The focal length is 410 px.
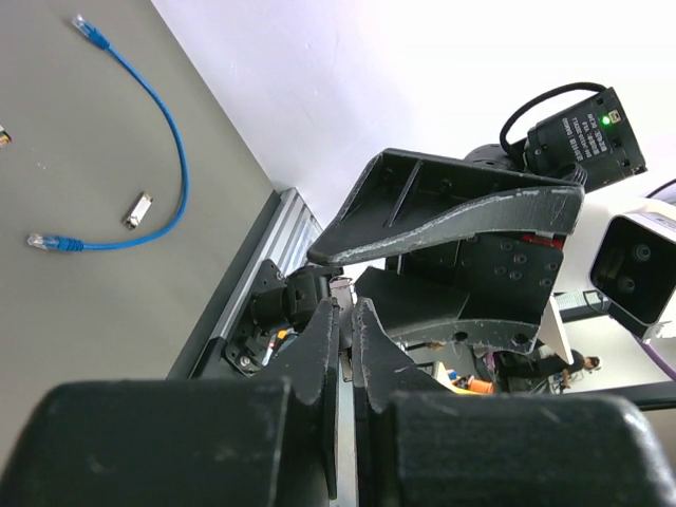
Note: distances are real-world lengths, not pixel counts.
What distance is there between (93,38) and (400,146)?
1.589ft

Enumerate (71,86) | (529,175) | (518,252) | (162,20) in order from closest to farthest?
(529,175) → (518,252) → (71,86) → (162,20)

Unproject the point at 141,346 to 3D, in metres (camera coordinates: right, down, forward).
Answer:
(-0.219, 0.100, 0.443)

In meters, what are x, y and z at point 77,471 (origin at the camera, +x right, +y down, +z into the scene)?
(-0.020, 0.016, 0.030)

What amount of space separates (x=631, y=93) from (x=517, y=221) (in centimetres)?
63.3

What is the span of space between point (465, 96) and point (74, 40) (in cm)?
55.1

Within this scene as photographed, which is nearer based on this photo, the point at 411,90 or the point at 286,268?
the point at 411,90

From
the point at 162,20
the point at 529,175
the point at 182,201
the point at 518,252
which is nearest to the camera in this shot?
the point at 529,175

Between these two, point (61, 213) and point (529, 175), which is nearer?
point (529, 175)

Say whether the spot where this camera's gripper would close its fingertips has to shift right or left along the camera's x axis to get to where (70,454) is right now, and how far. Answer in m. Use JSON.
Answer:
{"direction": "left", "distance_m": 0.022}

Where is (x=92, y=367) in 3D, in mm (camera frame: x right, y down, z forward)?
(-240, 108, 390)

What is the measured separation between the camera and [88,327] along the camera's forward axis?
1.301ft

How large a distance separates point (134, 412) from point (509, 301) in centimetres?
21.7

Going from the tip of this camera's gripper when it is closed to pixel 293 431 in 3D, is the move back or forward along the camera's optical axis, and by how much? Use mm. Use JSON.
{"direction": "back", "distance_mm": 105}

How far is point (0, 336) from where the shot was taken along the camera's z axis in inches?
13.03

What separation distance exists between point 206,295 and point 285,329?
0.410 ft

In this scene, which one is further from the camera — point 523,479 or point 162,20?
point 162,20

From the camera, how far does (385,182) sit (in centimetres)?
21.4

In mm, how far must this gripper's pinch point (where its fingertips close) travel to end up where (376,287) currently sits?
84

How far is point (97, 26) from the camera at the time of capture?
0.504 metres

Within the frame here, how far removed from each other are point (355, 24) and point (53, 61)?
0.411 m

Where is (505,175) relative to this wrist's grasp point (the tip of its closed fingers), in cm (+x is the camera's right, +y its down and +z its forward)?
(7.4, -5.6, 4.2)

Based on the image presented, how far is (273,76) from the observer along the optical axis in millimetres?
702

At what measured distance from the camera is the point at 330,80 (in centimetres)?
69.2

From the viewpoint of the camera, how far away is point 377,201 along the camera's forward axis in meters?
0.199

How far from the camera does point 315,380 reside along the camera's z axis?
3.03 inches

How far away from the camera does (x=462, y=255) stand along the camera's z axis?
0.226 m
